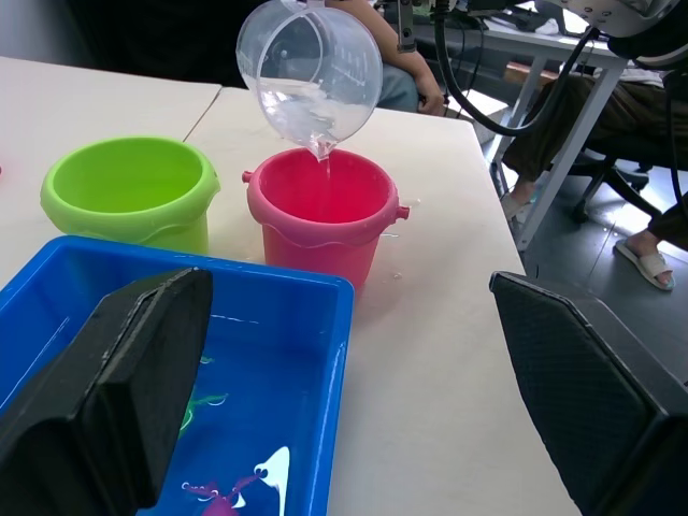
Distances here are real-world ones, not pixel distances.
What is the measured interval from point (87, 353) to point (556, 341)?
77 mm

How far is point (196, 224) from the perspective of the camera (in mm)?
305

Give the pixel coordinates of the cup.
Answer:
(310, 73)

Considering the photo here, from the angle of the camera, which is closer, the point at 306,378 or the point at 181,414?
the point at 181,414

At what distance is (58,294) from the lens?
25.9 cm

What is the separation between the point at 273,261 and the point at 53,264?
0.493 feet

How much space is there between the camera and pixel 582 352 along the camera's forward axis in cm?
6.7

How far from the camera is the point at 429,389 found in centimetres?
30.4

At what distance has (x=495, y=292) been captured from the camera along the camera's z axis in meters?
0.101

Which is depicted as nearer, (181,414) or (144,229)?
(181,414)

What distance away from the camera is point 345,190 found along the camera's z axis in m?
0.365

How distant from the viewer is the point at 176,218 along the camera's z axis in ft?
0.937

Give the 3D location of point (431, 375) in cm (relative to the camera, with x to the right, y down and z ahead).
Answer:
(7.3, 8.9, 31.4)

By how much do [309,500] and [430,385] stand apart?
15.6cm

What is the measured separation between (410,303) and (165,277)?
0.310 meters

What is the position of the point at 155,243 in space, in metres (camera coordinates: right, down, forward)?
(-0.122, -0.010, 0.286)

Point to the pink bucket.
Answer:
(324,215)

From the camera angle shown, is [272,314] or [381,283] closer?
[272,314]

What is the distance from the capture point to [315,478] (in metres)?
0.178
